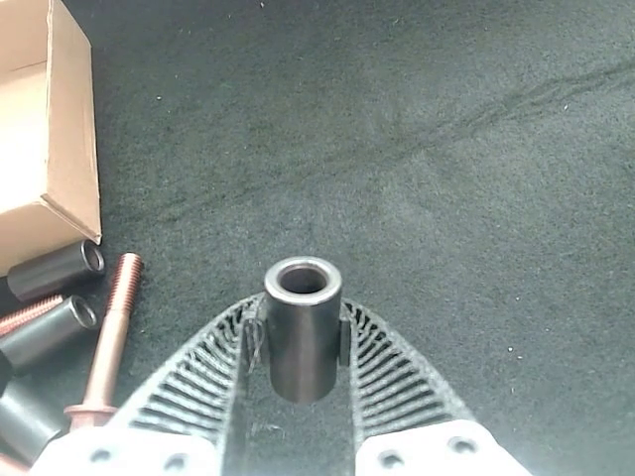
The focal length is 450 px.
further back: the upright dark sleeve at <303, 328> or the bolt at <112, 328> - The bolt
